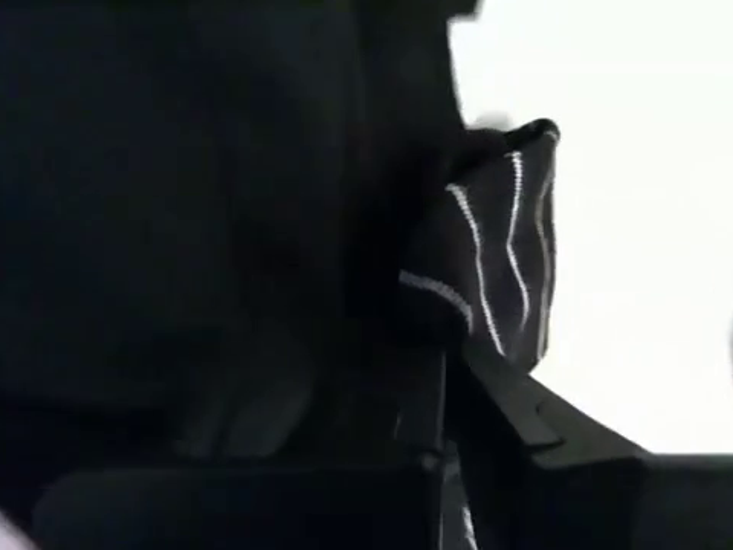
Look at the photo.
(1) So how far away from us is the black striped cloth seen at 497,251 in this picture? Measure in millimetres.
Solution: The black striped cloth seen at 497,251 has a depth from the camera of 136 mm.
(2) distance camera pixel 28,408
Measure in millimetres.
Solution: The z-distance from the camera to pixel 28,408 is 115 mm.
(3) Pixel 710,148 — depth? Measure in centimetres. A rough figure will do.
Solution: Relative to the camera, pixel 710,148 sits at a depth of 18 cm.
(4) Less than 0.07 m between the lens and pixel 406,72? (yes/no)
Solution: No
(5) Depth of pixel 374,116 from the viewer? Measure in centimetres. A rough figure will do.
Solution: Seen from the camera, pixel 374,116 lies at a depth of 12 cm.
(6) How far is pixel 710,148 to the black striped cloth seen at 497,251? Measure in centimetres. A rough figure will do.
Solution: distance from pixel 710,148 to the black striped cloth seen at 497,251 is roughly 12 cm
